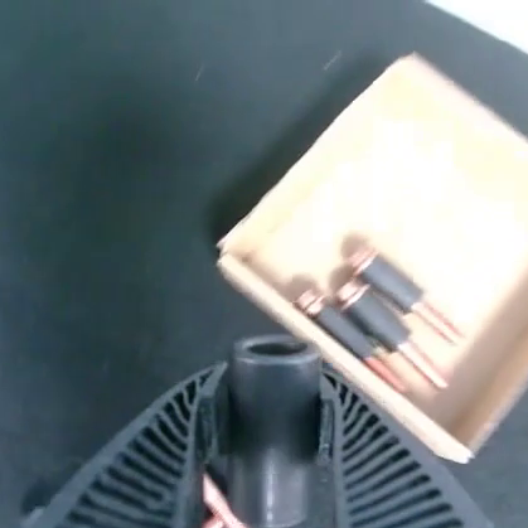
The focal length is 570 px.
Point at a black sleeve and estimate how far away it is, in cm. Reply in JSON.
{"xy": [270, 441], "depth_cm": 11.9}
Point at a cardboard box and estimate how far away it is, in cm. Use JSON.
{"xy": [494, 208], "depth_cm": 34.1}
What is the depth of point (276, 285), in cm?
32.7
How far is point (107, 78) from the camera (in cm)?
36.0
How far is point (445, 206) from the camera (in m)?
0.34
